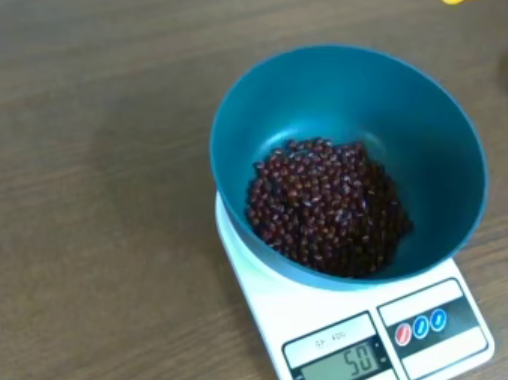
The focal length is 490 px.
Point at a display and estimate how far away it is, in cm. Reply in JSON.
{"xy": [350, 364], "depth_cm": 32.6}
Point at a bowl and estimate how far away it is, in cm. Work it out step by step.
Pixel: (343, 93)
Endpoints: (316, 46), (381, 283)
Span in pixels = √((381 - 316)² + (283 - 46)²) = 246 px
Real span ≈ 16.4 cm
Distance = focal length × real span / span in pixels = 490 × 16.4 / 246 = 32.7 cm
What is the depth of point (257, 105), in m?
0.336
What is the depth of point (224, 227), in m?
0.346
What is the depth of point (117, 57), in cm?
44.2
